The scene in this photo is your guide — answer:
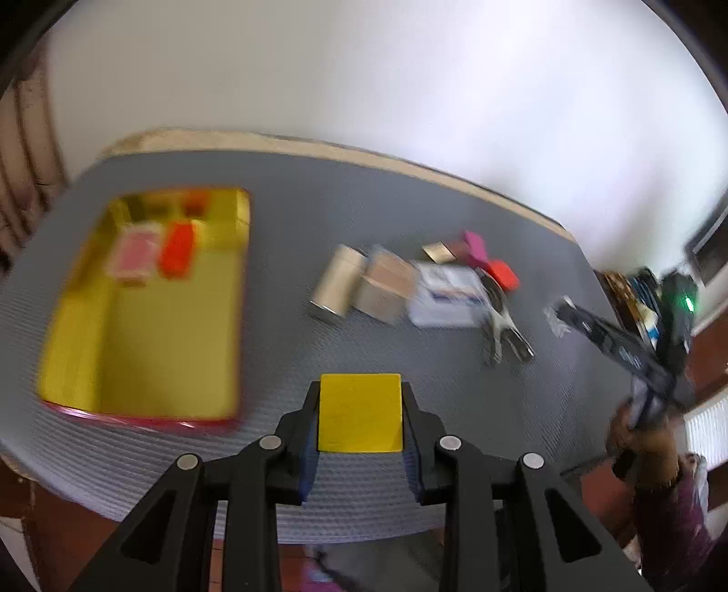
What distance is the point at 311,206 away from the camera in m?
0.388

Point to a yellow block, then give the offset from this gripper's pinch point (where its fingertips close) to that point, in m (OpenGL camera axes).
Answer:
(361, 410), offset (0.001, -0.001, 0.033)

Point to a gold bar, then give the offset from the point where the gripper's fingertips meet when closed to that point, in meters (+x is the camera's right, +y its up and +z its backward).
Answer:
(336, 284), offset (-0.022, 0.062, -0.146)

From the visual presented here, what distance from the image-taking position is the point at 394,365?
0.290 meters

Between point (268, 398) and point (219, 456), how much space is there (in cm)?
7.2

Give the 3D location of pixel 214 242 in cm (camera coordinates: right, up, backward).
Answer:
(-17.1, 8.3, -29.6)

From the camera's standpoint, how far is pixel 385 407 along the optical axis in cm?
9.8

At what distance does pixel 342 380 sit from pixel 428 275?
22.0 cm

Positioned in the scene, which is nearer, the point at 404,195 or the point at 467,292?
the point at 467,292

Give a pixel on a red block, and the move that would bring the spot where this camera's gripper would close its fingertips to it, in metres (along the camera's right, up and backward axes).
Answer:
[176, 248], offset (-0.205, 0.107, -0.133)

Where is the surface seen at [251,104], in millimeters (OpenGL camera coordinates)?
(-197, 383, -385)

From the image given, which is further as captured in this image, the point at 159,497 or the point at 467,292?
the point at 467,292

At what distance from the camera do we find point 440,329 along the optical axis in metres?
0.332

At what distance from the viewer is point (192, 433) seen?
0.200 metres

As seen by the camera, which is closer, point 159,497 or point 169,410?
point 159,497

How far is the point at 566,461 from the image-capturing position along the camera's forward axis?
27.2cm

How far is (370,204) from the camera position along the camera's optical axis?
427 mm

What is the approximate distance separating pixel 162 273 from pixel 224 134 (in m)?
0.358

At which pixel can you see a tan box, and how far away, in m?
[386,289], 0.272 m

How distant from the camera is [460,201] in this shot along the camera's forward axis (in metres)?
0.523

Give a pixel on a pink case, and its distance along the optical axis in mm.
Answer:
[133,255], 237 mm

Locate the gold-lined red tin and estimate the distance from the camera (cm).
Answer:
(136, 400), 19.2 cm

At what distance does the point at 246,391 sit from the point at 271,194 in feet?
0.954
